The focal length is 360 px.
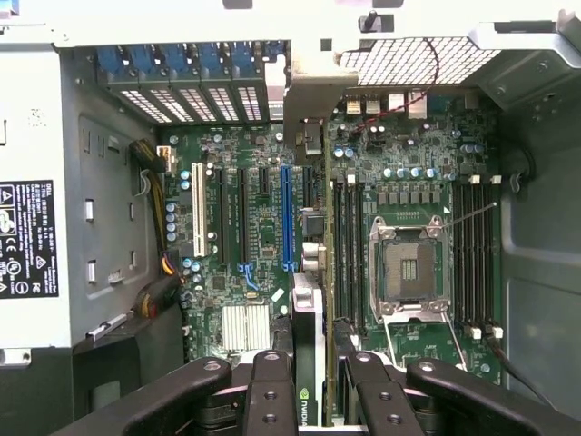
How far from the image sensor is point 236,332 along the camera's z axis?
0.336 metres

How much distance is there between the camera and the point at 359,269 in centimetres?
34.0

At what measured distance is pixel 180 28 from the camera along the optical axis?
18.9cm

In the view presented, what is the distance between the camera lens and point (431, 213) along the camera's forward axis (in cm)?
34.2

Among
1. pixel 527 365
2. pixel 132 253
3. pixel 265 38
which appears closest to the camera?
pixel 265 38

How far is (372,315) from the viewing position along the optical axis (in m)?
0.341

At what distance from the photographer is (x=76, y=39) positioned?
0.623 feet

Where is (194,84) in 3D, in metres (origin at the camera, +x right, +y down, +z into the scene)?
(-0.063, -0.092, 0.236)

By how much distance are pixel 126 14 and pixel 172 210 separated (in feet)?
0.581

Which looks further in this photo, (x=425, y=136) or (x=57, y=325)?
(x=425, y=136)

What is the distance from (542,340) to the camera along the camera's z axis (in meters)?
0.295

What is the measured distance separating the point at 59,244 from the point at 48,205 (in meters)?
0.022

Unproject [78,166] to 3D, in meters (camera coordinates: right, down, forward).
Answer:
(-0.124, -0.033, 0.209)

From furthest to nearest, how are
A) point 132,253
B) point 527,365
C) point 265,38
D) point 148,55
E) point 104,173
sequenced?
point 527,365, point 132,253, point 104,173, point 148,55, point 265,38

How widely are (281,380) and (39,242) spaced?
0.171 m

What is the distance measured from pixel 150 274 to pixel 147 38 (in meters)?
0.197

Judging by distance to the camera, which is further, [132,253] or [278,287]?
[278,287]

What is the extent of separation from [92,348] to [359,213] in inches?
9.42

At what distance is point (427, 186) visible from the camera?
0.341 meters

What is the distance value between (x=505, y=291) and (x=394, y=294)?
0.107 m

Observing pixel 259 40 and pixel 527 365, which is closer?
pixel 259 40

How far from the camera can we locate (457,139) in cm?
34.3

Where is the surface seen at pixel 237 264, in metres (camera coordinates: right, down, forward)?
(-0.049, 0.040, 0.338)
